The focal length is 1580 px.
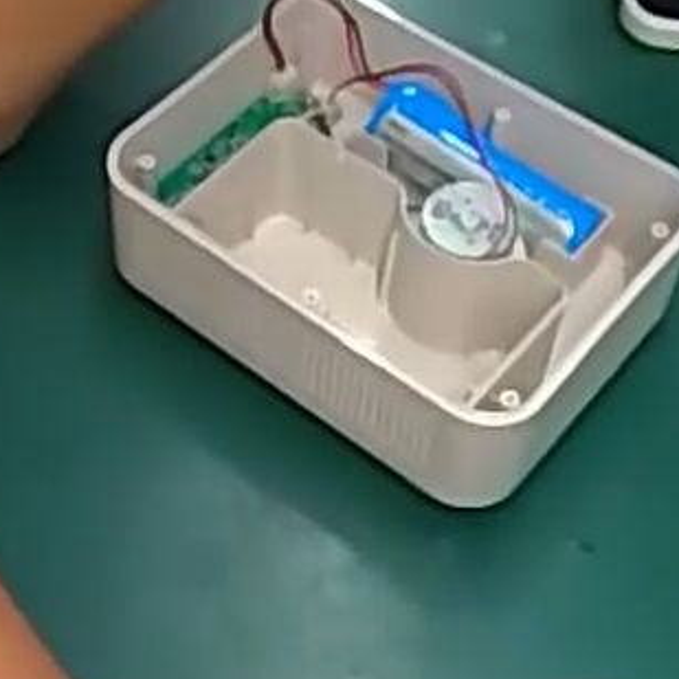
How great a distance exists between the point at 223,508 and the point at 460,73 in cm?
13.1

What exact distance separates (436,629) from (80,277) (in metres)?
0.133

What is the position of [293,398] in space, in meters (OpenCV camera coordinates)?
(-0.012, 0.015, 0.401)

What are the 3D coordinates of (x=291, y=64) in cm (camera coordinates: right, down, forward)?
(-1.3, -7.7, 44.1)

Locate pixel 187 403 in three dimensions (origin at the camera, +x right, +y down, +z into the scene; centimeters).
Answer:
(-4.0, 1.7, 41.3)

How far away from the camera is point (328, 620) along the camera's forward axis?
37.6 cm

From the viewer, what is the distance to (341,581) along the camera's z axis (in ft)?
1.257

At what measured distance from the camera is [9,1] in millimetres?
385

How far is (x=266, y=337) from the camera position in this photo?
0.389 meters

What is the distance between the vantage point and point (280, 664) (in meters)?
0.369

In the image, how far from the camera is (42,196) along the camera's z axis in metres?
0.438

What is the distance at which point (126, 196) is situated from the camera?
15.40 inches

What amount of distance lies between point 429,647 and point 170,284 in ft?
0.359

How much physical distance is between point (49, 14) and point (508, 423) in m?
0.150

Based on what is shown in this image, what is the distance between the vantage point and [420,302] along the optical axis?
1.331 ft

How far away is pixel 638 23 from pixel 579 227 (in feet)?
0.358

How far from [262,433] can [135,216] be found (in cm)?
6.5

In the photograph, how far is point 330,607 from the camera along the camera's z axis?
0.378 meters
